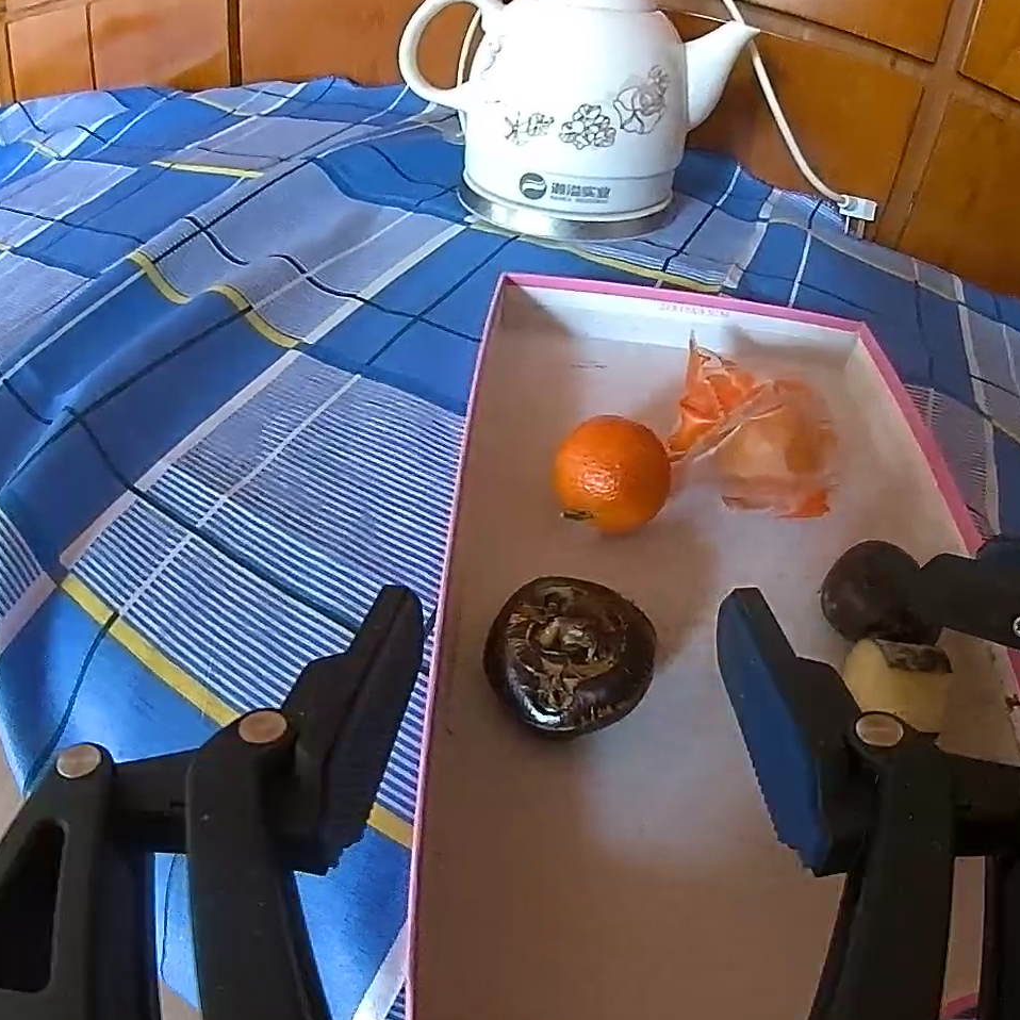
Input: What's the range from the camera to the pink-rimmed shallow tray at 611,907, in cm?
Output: Its depth is about 13.4 centimetres.
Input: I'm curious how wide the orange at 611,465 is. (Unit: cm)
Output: I'd estimate 3.9 centimetres.
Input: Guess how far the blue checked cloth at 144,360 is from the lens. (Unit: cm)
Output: I'd estimate 24.3 centimetres.
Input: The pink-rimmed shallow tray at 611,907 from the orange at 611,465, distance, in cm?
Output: About 13.2 centimetres.
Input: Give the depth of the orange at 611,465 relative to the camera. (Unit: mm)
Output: Somewhere near 207 millimetres.
